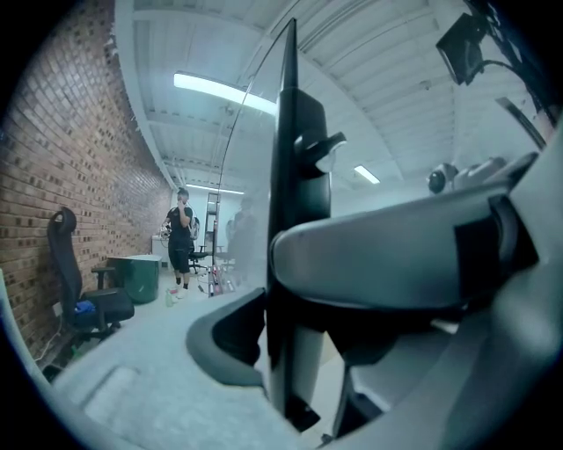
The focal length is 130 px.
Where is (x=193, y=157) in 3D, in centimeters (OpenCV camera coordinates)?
(-196.3, -143.6, 236.5)

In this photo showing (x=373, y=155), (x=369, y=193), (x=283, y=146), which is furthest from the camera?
(x=369, y=193)

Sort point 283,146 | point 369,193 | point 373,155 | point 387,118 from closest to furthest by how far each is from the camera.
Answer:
point 283,146 → point 387,118 → point 373,155 → point 369,193

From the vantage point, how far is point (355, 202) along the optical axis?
10.754ft

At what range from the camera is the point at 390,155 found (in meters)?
1.897

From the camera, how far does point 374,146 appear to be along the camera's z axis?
179.3 centimetres

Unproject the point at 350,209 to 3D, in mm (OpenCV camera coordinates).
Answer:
(1781, -386, 3357)

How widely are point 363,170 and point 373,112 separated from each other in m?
1.033

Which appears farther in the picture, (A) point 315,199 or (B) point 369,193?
(B) point 369,193

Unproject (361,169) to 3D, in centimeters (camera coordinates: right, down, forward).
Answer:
(136.7, -97.1, 205.4)

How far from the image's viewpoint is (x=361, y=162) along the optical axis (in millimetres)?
2330

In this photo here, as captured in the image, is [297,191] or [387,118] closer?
[297,191]

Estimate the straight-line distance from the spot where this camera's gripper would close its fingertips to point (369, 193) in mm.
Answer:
3739

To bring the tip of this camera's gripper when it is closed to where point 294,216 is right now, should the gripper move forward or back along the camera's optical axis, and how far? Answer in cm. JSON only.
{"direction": "back", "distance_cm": 2.8}

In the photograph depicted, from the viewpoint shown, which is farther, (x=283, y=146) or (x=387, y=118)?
(x=387, y=118)

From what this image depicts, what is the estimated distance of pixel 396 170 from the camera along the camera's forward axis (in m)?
2.263

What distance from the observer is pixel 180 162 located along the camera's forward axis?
2.384 metres

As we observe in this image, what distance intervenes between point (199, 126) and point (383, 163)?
3.313 meters

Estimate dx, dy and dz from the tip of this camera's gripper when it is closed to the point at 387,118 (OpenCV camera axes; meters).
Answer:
(1.355, -1.460, 1.093)

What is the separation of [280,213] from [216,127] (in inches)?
90.70

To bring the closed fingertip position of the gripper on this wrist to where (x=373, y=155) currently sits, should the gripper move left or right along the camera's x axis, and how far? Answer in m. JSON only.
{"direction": "right", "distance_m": 1.629}

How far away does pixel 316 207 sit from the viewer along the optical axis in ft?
0.277

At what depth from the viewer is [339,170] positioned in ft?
9.120

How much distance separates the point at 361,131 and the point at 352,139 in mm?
218

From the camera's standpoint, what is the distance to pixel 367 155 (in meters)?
2.069

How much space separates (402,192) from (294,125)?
11.999ft

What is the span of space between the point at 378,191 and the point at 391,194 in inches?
12.69
